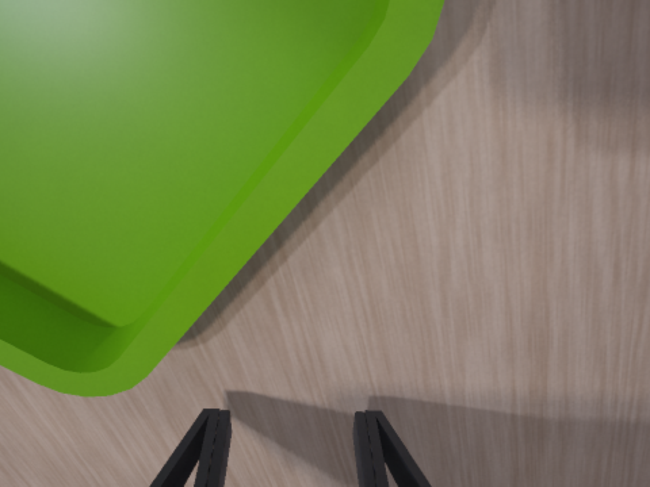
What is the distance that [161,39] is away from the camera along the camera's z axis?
6.0 centimetres

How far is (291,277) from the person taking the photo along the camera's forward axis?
0.272 ft

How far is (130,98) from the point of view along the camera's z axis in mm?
64

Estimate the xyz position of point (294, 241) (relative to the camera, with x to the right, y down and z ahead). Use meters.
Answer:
(-0.005, 0.000, 0.079)

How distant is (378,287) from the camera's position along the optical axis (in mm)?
84

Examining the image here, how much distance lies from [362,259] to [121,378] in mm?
46

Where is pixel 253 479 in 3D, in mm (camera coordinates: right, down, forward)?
(-18, 59, 111)

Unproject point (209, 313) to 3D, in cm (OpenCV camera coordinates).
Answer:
(-2.3, 1.4, 8.6)

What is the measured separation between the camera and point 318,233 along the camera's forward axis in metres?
0.08

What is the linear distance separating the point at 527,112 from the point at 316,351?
0.186ft

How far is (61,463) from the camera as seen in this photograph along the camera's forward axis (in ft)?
0.35

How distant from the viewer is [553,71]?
0.07 meters

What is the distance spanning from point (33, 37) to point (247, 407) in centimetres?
8.0

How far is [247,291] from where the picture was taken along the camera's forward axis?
3.31 inches

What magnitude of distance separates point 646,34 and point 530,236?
0.106 feet

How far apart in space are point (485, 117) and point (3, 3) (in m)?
0.07

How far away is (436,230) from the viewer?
7.9cm
